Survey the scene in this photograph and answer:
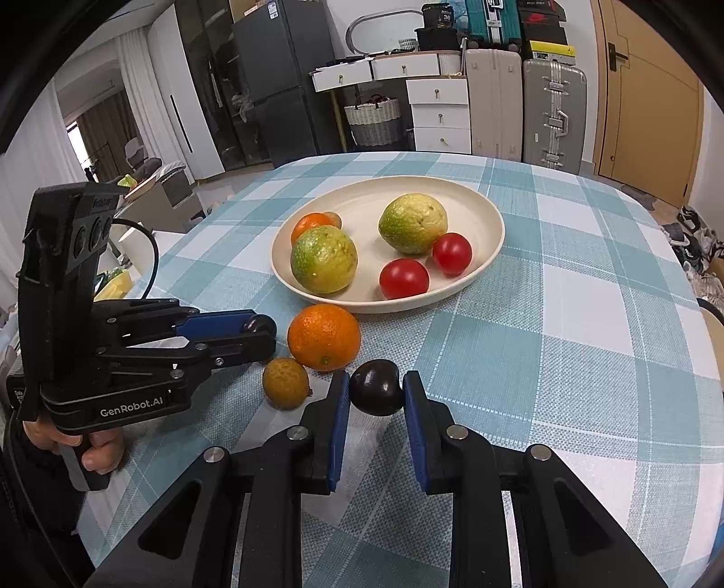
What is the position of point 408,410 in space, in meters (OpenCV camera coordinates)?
(0.013, 0.038, 0.105)

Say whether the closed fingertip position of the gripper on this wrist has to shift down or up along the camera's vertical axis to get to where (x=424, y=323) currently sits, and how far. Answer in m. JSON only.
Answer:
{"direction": "up", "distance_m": 0.030}

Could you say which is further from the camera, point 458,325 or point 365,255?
point 365,255

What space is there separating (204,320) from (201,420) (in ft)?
0.23

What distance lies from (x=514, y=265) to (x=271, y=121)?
2.21 meters

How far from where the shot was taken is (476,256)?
0.21 meters

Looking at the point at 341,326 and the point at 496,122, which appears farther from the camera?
the point at 496,122

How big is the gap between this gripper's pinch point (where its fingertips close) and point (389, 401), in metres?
0.02

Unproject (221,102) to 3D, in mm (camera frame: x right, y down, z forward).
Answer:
(-1383, -1881, 1647)

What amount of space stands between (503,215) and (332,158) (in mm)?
368

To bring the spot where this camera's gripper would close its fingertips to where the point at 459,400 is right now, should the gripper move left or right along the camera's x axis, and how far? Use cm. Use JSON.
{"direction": "right", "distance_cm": 4.4}

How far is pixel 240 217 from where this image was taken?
1.196 ft

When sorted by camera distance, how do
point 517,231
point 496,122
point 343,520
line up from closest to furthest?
point 343,520 < point 517,231 < point 496,122

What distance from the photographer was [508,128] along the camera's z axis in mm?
1132

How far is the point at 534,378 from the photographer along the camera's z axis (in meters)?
0.14

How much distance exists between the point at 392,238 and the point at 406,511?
17.7cm

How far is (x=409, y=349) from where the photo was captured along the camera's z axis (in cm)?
16.8

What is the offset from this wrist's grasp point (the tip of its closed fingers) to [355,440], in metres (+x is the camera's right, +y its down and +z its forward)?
(-0.011, 0.030, 0.005)

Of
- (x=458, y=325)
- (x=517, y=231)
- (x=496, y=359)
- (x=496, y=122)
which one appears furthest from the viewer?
(x=496, y=122)

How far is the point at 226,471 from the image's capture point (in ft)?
0.20

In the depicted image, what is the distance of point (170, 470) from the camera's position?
0.418 ft

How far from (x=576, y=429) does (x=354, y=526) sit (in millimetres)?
125

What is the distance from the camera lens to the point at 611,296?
0.532 feet

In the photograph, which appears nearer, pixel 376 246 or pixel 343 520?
pixel 343 520

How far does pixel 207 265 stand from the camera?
0.942ft

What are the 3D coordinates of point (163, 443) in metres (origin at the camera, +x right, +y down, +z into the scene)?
(-0.155, 0.095, 0.141)

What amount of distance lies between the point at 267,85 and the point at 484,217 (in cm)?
214.8
